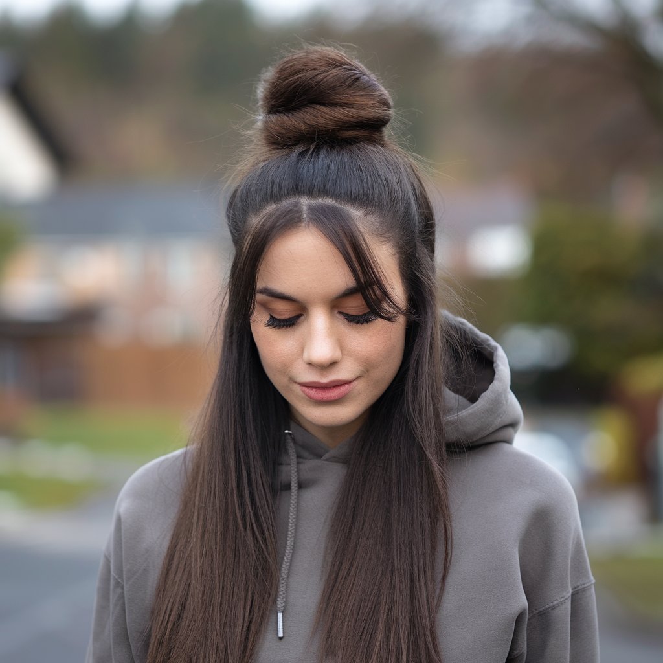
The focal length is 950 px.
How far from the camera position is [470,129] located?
11.9 metres

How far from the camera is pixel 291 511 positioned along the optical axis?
202 centimetres

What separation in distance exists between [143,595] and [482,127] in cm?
1029

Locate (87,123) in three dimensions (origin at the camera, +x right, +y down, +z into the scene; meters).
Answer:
(-11.76, -10.01, 45.66)

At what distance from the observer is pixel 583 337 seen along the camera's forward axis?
22812 mm

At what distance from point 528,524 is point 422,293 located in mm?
518

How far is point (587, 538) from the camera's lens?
34.5ft

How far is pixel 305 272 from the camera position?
1.82m

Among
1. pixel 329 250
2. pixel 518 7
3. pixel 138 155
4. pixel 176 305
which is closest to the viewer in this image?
pixel 329 250

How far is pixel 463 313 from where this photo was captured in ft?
7.55

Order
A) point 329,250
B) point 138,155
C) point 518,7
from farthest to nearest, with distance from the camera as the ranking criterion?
point 138,155
point 518,7
point 329,250

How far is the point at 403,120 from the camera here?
219cm

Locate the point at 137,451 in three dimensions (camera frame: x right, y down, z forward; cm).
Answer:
(-362, 224, 1767)

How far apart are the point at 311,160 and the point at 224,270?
1.22 feet

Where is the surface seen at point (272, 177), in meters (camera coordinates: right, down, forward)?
(-0.12, -0.31, 1.92)

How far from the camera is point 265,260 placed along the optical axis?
1.87 metres

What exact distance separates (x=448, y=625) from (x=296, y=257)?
783 millimetres

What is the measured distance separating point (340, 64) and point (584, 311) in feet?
70.2

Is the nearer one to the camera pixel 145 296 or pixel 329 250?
pixel 329 250

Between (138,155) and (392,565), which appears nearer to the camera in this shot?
(392,565)

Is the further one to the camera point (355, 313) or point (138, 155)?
point (138, 155)

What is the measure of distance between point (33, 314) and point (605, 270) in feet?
55.4

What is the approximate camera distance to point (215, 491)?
2031mm
